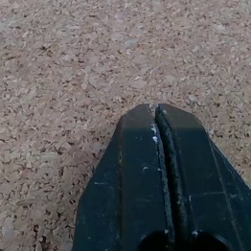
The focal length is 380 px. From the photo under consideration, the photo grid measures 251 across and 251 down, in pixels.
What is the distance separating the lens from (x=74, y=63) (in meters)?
0.117

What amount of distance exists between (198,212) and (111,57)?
0.225ft

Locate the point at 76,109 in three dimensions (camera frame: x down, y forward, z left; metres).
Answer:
(-0.005, 0.109, 0.014)

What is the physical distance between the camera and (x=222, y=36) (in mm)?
127

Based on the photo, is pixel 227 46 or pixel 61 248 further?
pixel 227 46

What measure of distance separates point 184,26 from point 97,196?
79 millimetres

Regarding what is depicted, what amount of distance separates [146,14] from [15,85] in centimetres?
5.2

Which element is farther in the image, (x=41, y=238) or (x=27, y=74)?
(x=27, y=74)

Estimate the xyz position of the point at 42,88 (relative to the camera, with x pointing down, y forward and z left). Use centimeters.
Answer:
(-1.1, 11.2, 2.5)

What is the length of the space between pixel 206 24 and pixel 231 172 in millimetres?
73

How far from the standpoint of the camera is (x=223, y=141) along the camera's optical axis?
0.107m

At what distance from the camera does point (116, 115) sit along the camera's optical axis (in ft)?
0.357

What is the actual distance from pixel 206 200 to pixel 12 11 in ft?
0.315

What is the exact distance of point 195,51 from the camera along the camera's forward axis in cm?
12.3

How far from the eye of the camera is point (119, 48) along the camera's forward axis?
122mm

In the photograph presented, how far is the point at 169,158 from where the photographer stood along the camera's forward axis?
0.253 feet

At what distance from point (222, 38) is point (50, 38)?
0.189 feet

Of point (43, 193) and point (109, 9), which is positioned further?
point (109, 9)

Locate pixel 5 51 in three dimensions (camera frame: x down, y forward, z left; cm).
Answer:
(-2.4, 11.8, 3.8)

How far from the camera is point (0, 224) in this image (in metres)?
0.092

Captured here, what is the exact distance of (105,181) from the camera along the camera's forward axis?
2.89 inches

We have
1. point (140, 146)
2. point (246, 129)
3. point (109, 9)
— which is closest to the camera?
point (140, 146)

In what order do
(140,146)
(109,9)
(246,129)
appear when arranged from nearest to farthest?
(140,146), (246,129), (109,9)
